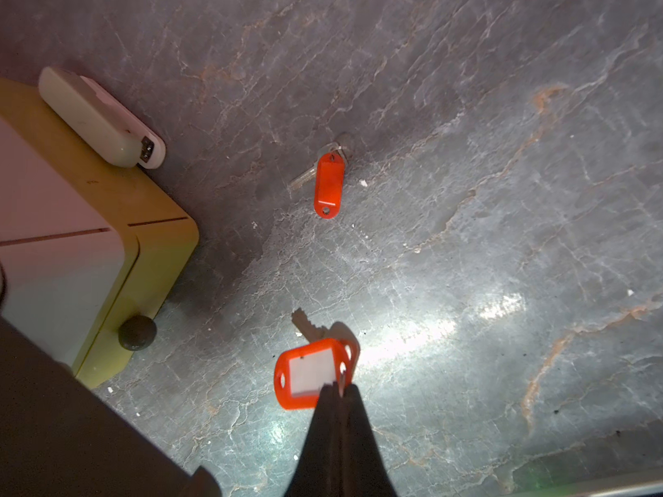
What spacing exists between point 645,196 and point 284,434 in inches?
13.45

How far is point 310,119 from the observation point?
0.723ft

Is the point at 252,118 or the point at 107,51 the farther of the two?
the point at 107,51

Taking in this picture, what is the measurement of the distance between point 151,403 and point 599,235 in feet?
1.473

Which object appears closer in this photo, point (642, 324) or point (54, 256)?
point (54, 256)

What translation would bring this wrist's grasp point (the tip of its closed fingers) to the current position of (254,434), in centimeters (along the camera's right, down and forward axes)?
(-8.3, 13.2, 20.0)

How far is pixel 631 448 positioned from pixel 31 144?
1.581ft

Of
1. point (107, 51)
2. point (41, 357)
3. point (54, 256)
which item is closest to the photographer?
point (41, 357)

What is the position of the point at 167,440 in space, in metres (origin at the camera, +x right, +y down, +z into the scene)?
(-0.190, 0.207, 0.332)

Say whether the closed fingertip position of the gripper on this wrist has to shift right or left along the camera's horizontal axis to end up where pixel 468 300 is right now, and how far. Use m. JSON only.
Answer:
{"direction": "right", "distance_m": 0.104}

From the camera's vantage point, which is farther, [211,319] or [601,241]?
[211,319]

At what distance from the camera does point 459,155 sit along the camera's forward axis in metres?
0.197

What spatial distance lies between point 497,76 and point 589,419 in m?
0.244

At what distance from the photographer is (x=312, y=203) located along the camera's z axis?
233 millimetres

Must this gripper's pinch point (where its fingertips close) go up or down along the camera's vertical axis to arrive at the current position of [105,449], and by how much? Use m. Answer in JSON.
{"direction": "down", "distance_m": 0.024}

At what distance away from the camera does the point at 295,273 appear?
249 millimetres

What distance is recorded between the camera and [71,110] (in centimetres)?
23.0

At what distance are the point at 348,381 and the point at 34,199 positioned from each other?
211 mm

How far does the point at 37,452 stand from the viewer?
0.326 feet

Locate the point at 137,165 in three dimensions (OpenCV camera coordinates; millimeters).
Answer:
(-182, -73, 265)

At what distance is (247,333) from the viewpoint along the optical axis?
275 millimetres

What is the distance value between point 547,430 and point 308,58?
12.94 inches

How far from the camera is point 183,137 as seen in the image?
0.253 meters

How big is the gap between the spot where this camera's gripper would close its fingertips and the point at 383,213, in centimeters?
14.9

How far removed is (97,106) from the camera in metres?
0.228

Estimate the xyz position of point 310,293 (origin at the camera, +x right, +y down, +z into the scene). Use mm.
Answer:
(-18, 37, 249)

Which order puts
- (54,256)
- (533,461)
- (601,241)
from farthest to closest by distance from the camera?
1. (533,461)
2. (601,241)
3. (54,256)
